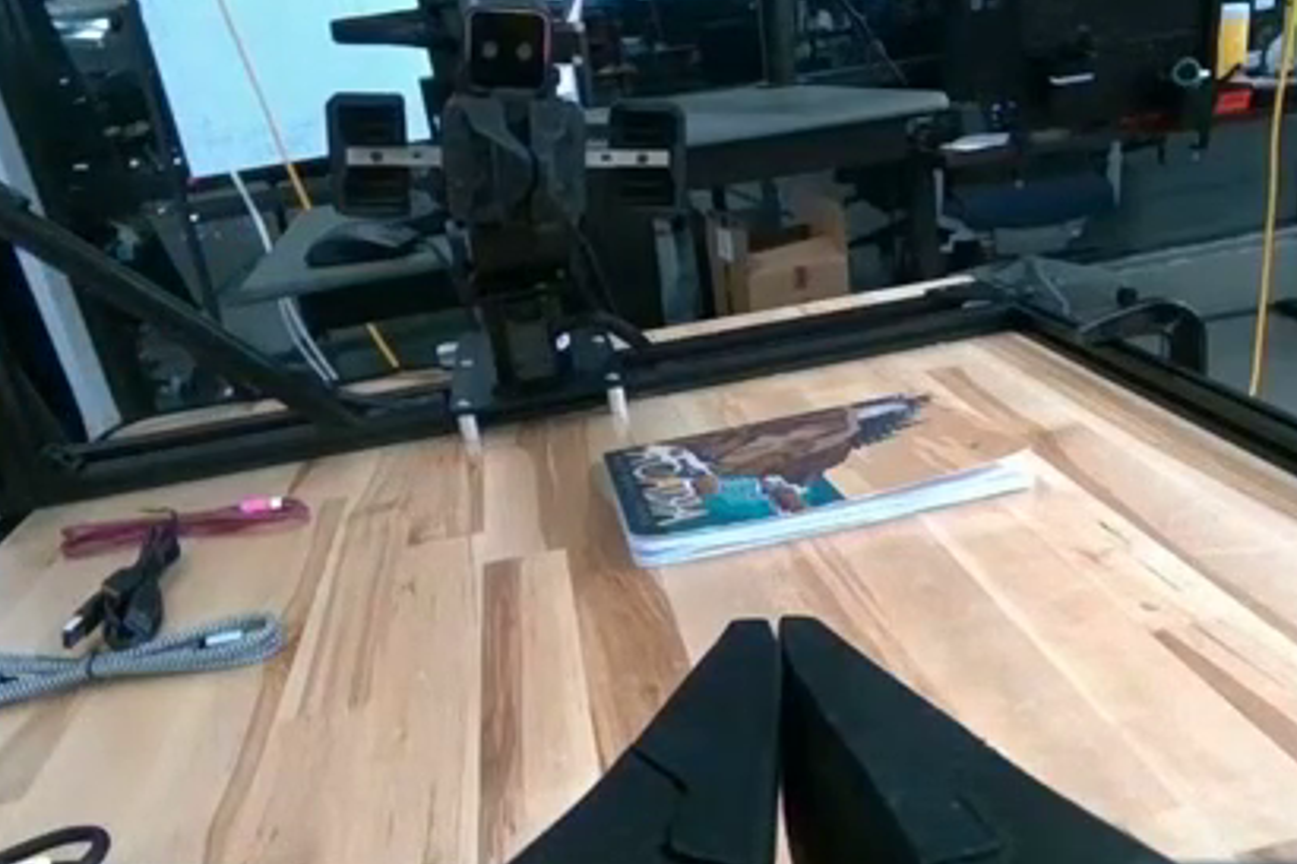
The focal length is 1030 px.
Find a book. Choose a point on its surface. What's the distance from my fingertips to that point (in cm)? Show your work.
Where the fingertips would meet: pixel (787, 655), depth ≈ 10.9 cm
Book: pixel (805, 476), depth ≈ 56.6 cm
Ahead = object depth − fingertip depth = 56.6 − 10.9 = 45.7 cm
Right of the fingertips ≈ 5.4 cm
Down from the fingertips ≈ -2.1 cm
Straight-line distance = √(ahead² + right² + down²) = √(45.7² + 5.4² + (-2.1)²) = 46.1 cm
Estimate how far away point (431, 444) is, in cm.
70.5
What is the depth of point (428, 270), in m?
1.024
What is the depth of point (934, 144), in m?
1.180
